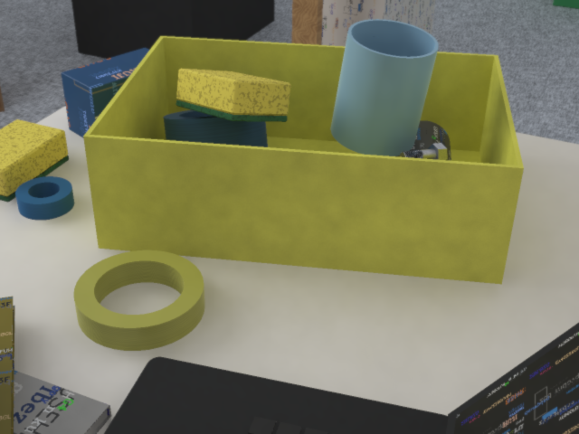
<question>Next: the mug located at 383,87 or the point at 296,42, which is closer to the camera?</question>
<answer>mug located at 383,87</answer>
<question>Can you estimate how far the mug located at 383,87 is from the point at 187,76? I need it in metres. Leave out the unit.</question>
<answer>0.200</answer>
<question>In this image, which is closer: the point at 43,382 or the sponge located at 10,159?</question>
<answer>point at 43,382</answer>
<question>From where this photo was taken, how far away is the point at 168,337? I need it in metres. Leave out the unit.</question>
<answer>0.666</answer>
